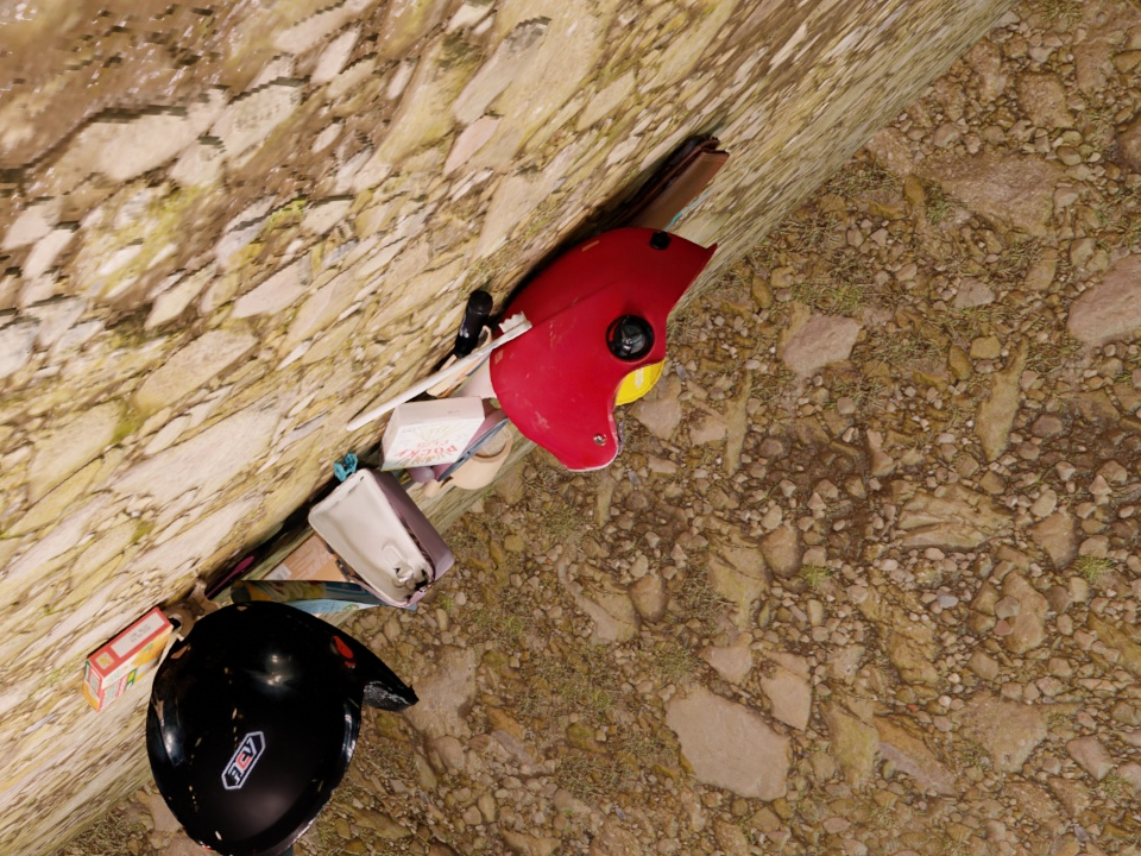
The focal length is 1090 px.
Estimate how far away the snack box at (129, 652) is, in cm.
103.5
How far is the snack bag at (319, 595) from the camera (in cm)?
121.2
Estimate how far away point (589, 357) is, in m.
0.913
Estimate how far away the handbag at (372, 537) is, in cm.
118.4
